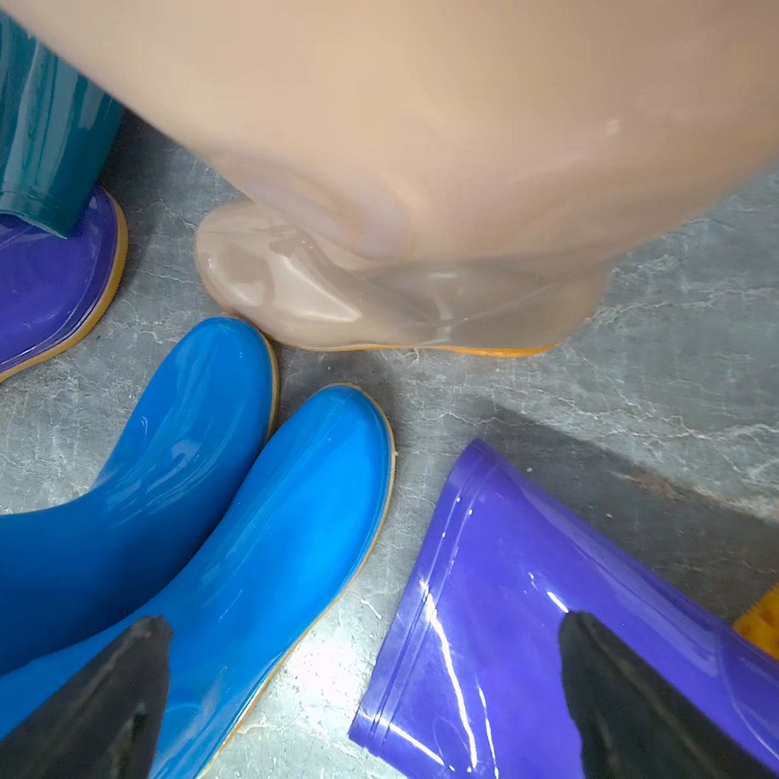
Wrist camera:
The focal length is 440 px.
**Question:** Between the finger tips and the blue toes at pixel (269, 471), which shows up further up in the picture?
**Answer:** the blue toes at pixel (269, 471)

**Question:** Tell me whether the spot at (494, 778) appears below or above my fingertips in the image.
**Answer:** below

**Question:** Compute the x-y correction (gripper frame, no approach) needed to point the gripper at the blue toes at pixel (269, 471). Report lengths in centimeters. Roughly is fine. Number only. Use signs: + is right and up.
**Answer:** [-6, -6]

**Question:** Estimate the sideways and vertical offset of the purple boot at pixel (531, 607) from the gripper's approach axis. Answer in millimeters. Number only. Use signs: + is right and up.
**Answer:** [+76, -89]

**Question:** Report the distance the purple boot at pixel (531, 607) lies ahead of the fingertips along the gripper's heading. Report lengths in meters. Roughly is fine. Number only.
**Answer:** 0.08

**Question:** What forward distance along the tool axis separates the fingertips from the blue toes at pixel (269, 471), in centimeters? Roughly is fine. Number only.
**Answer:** 13

